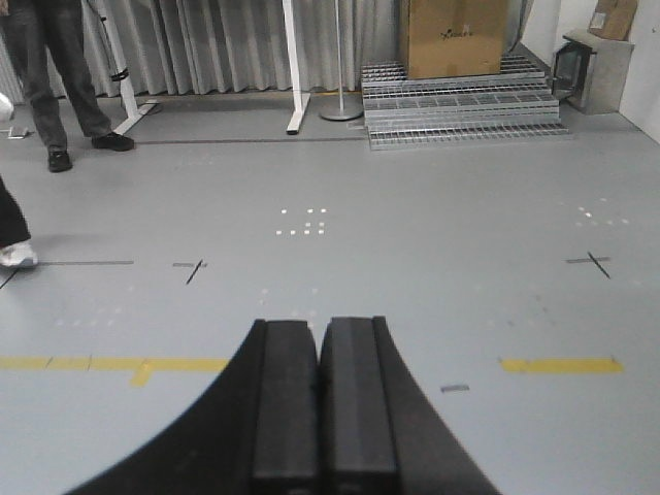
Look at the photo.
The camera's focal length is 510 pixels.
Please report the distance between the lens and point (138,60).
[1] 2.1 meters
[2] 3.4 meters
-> 2
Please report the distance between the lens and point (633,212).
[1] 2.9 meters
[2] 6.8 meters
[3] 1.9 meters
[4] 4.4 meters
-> 3
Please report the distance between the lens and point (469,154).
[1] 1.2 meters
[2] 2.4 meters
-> 2
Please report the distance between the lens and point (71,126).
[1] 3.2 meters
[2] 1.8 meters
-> 1
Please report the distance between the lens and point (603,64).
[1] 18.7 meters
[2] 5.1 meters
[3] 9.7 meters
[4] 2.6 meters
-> 4
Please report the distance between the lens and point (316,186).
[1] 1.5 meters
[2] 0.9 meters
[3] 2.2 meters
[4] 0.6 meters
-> 3
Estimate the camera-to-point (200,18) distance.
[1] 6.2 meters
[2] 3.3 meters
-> 2
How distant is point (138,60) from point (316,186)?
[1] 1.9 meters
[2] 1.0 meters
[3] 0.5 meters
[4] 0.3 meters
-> 1
